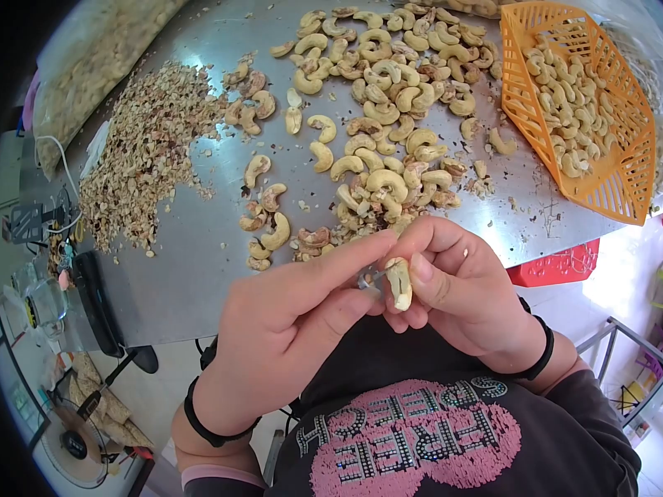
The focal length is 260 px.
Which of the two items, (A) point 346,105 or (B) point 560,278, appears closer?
(A) point 346,105

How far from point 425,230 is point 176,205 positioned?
225 millimetres

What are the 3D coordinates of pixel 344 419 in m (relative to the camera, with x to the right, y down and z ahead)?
(0.006, 0.143, 0.179)

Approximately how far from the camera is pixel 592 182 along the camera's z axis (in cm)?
15.7

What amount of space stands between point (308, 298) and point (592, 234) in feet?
1.015

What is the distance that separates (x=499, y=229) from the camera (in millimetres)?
189

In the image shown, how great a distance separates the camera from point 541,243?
187 mm

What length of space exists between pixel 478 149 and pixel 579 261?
19.09 inches

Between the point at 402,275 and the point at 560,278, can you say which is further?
the point at 560,278

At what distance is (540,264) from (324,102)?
19.86 inches

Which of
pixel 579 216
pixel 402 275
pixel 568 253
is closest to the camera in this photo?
pixel 402 275

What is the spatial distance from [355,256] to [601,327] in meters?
1.731

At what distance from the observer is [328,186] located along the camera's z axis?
19.9 cm

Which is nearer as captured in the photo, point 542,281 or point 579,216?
point 579,216

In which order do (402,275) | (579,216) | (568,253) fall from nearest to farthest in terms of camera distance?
(402,275), (579,216), (568,253)

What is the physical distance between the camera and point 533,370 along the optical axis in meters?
0.148

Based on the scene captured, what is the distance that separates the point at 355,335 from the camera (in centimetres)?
25.9

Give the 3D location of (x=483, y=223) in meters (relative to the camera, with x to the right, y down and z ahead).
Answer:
(0.129, -0.024, 0.190)

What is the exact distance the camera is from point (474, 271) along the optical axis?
5.10 inches

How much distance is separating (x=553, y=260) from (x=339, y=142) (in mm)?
507

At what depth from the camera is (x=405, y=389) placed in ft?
0.660

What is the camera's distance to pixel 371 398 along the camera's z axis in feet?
0.660

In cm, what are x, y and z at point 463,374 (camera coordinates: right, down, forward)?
(12.5, 12.3, 20.2)
